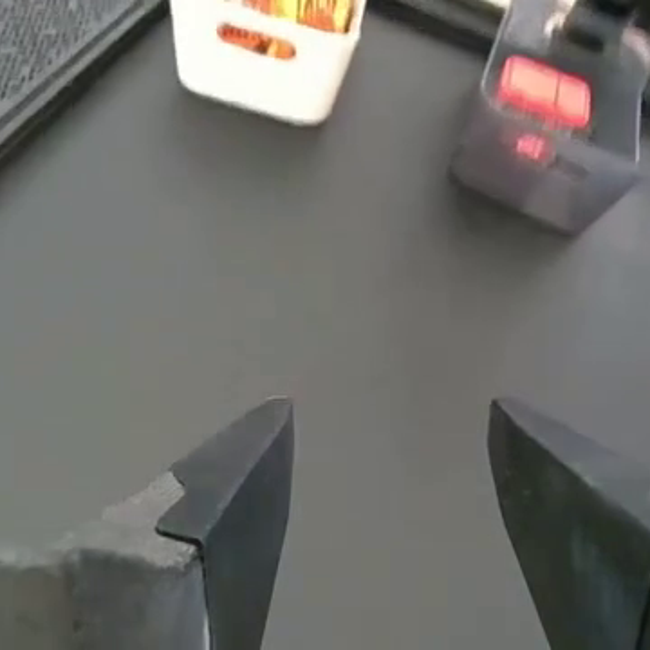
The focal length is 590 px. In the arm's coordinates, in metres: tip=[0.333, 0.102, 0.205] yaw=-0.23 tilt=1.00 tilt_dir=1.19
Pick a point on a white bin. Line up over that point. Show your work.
White bin: at (282, 89)
Going straight down, the gripper lands at: (258, 630)
Offset right in the picture ~ -0.018 m (measured in the arm's xy plane; from this camera angle, the point appears right of the landing spot)
Offset up in the picture ~ 0.351 m
Picture right, in the arm's axes = (cos(yaw), sin(yaw)) = (cos(-0.23), sin(-0.23)) = (0.974, -0.228)
Picture up, in the arm's axes = (-sin(yaw), cos(yaw)) = (0.228, 0.974)
Move = offset right * picture right + offset up * picture up = -0.018 * (0.974, -0.228) + 0.351 * (0.228, 0.974) = (0.062, 0.346) m
Goal = tip + move = (0.333, 0.102) + (0.062, 0.346) = (0.395, 0.448) m
Length of the move = sqrt(0.062**2 + 0.346**2) = 0.352 m
Lined up before moving (within 0.02 m)? 0.352 >= 0.02, so no
